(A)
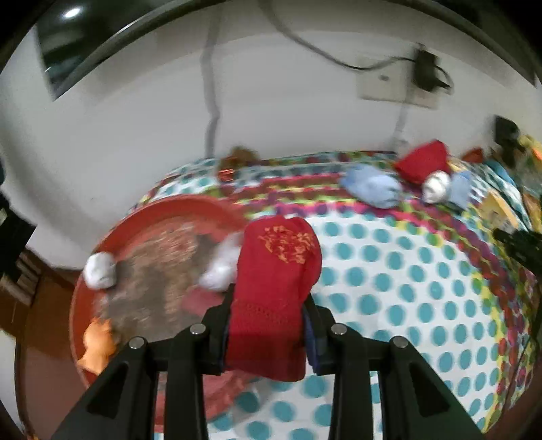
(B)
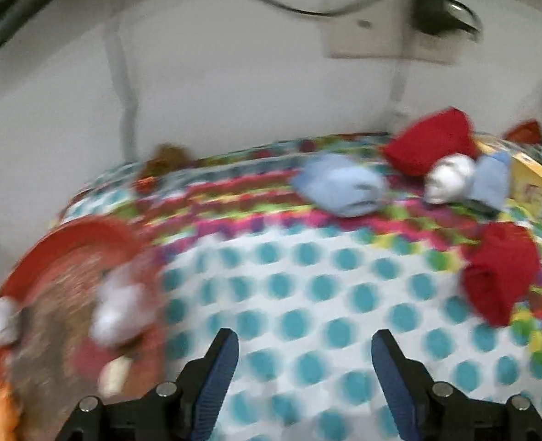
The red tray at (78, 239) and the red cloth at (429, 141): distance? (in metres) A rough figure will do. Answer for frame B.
0.42
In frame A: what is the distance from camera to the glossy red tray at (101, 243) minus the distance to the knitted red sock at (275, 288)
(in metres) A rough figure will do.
0.18
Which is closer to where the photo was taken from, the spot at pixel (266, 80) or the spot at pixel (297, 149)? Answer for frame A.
spot at pixel (266, 80)
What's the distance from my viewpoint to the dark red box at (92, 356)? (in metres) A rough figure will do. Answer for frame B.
0.17
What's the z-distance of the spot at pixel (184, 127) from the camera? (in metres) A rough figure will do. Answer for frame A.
0.34
